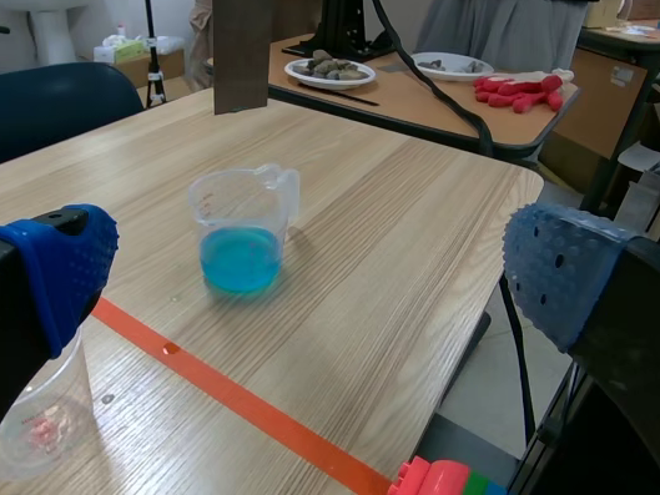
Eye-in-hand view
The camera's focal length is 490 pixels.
If paint floods the photo upward from the bottom, does the blue-liquid cup at (245,207) stay clear of it longer than the strip at (352,473)? -> yes
If a finger tracing straight across the picture must touch the blue-liquid cup at (245,207) before the strip at (352,473), does it start from the right or left? -> left
If this photo were mirrored horizontally, would the blue-liquid cup at (245,207) appear to the left or right of the strip at (352,473)? -> right
If the arm drove the camera straight at either of the strip at (352,473) or the blue-liquid cup at (245,207) at the same speed, which would leave more time to stop before impact? -> the blue-liquid cup
